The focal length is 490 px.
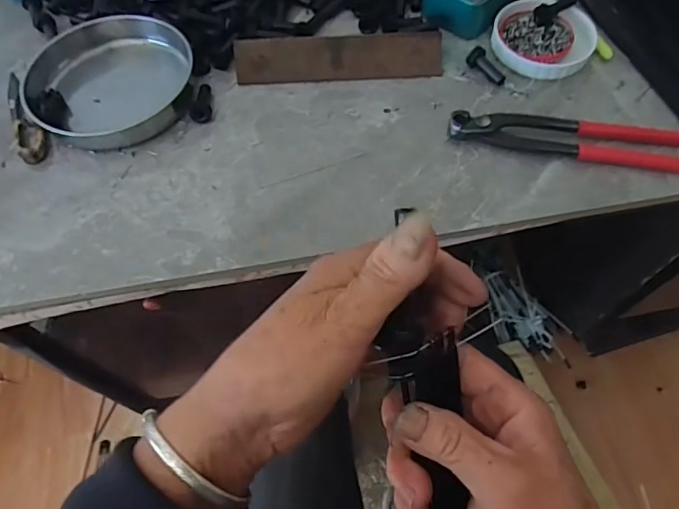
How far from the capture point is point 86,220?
37.4cm

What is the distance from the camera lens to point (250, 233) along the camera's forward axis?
1.201 ft

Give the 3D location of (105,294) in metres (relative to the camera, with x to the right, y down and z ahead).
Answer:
(-0.167, 0.029, 0.349)

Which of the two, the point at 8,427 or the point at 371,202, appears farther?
the point at 8,427

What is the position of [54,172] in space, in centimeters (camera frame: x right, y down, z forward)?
(-23.4, -6.8, 40.2)

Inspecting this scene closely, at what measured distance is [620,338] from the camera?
1.052m

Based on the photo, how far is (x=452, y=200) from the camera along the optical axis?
14.77 inches

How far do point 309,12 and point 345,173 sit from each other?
20.5 cm

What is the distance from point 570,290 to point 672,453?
16.21 inches

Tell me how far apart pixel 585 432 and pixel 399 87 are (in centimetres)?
93.6

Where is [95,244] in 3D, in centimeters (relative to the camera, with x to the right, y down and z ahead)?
(-18.2, -0.7, 36.4)

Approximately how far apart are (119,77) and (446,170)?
12.40 inches

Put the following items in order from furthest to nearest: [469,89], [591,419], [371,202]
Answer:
[591,419], [469,89], [371,202]

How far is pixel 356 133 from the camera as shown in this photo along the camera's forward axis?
1.346ft

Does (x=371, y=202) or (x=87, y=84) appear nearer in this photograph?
(x=371, y=202)

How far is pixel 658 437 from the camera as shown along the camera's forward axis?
103.0 centimetres

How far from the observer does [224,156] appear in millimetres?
403

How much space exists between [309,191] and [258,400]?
0.716 feet

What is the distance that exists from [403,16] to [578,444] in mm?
920

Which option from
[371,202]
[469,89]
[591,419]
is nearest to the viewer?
[371,202]

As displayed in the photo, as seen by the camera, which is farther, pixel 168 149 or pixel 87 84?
pixel 87 84

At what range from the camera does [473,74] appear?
443mm

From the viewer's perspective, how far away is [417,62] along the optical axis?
0.436 m
